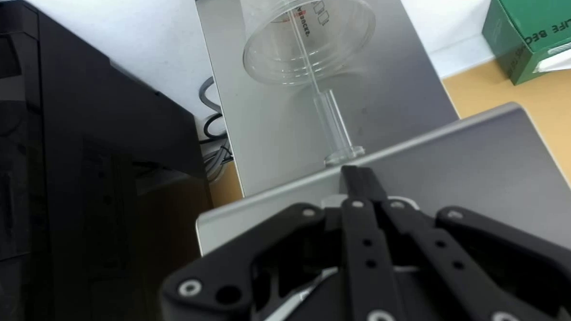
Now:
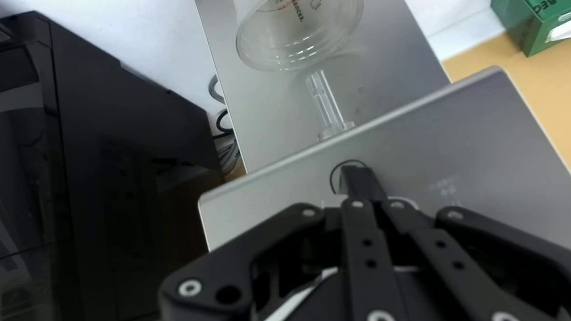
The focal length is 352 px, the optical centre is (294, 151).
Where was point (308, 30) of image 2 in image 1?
[315, 45]
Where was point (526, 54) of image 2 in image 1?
[513, 83]
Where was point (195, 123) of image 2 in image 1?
[182, 127]
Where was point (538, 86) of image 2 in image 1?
hidden
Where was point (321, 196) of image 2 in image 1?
hidden
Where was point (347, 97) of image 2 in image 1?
[349, 116]
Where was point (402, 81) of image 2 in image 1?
[407, 105]
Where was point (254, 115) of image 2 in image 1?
[252, 127]
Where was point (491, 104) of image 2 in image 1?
[509, 141]
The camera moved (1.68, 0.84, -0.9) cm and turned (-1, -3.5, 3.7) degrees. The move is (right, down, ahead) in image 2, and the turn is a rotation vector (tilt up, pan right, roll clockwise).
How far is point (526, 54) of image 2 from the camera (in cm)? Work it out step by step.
Same point in image 1: (513, 83)
Lens distortion: small
Corrected for the turn = (513, 83) rotated by (1, 3.5, -3.7) degrees = (540, 58)
Shift in x = 540 - 526 = 14 px
Pixels from centre = 540 - 294 = 246 px
Depth = (focal length * move right - pixels from centre * move ahead) / shift = (352 * 1.68 - 246 * (-0.9)) / 14 = (591.36 - (-221.4)) / 14 = 812.76 / 14 = 58.1 cm
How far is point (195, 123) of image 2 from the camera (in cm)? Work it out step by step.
Same point in image 1: (182, 127)
Lens distortion: small
Corrected for the turn = (182, 127) rotated by (1, 3.5, -3.7) degrees = (204, 128)
Shift in x = 204 - 195 = 9 px, too small to triangulate
Estimated depth ≈ 56.7 cm
